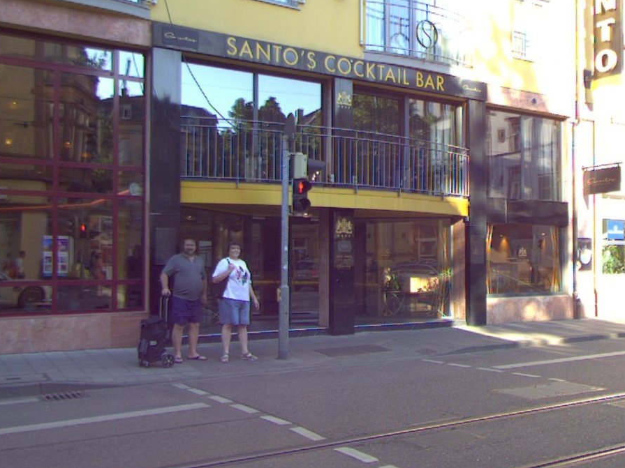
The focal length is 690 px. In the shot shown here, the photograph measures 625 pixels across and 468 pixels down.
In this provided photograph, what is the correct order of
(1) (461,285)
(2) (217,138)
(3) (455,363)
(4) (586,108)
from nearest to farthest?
1. (3) (455,363)
2. (2) (217,138)
3. (1) (461,285)
4. (4) (586,108)

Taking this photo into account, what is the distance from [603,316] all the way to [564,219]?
2.49m

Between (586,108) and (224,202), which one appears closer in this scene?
(224,202)

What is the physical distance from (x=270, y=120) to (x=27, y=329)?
18.3 ft

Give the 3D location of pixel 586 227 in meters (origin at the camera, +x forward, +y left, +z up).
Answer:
(17.17, -7.08, 0.18)

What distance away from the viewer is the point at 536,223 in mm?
17613

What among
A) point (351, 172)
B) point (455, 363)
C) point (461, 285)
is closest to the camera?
point (455, 363)

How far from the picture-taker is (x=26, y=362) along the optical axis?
1011 centimetres

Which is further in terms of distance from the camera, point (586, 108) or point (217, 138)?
point (586, 108)

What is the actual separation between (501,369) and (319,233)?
5.41m

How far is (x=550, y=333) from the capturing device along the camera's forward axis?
13.1 meters

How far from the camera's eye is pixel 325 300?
44.2 ft

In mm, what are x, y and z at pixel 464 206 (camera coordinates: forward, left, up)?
(15203, -3435, 599)

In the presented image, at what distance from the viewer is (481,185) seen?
16051 mm

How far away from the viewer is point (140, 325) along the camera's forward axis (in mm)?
10270

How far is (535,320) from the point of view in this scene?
15193mm

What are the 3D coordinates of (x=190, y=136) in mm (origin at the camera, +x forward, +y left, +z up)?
(12657, 2170, 1688)

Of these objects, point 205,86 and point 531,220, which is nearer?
point 205,86

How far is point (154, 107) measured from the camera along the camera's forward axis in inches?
465

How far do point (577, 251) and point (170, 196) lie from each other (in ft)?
34.5

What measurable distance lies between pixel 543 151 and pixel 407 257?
15.2ft

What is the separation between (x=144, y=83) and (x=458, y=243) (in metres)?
7.42

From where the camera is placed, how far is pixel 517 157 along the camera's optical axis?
53.9ft
